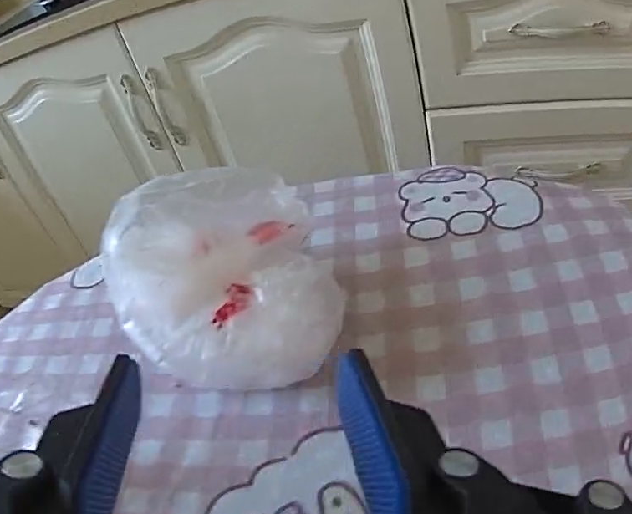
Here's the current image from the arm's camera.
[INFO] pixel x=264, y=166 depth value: 32 inches
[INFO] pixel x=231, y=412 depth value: 8 inches
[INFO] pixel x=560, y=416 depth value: 7 inches
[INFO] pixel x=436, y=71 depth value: 25 inches
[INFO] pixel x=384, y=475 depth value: 3 inches
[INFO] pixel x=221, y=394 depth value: 9 inches
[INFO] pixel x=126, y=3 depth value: 24 inches
